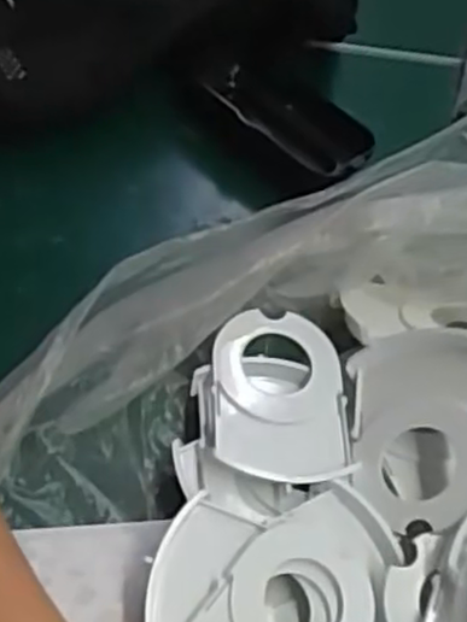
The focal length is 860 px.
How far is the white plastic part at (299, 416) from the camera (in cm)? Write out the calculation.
Edge pixels: (290, 312), (291, 483)
Physical span ≈ 7.0 cm
Span in the image = √((291 − 290)² + (483 − 312)²) = 171 px
Distance from the camera = focal length × physical span ÷ span in the image = 860 × 7.0 ÷ 171 = 35.2 cm
